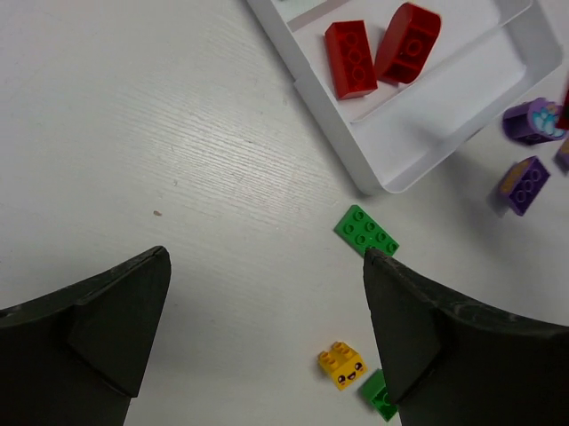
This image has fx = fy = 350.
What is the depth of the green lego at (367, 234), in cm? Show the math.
Real size: about 3.3 cm
Endpoints: (354, 249), (377, 224)
Size in the image = sqrt((377 - 354)^2 + (249 - 224)^2) = 34 px
Distance = focal length * real size / size in the image = 350 * 3.3 / 34 = 34.0 cm
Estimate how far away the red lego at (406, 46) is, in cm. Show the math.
Real size: about 4.6 cm
Endpoints: (384, 36), (428, 56)
Size in the image = sqrt((428 - 384)^2 + (56 - 36)^2) = 48 px
Distance = focal length * real size / size in the image = 350 * 4.6 / 48 = 33.5 cm
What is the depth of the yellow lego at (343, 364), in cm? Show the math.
Real size: about 3.4 cm
Endpoints: (331, 349), (355, 380)
Size in the image = sqrt((355 - 331)^2 + (380 - 349)^2) = 39 px
Distance = focal length * real size / size in the image = 350 * 3.4 / 39 = 30.5 cm
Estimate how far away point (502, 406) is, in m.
0.061
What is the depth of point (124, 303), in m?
0.106
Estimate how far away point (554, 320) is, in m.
0.420
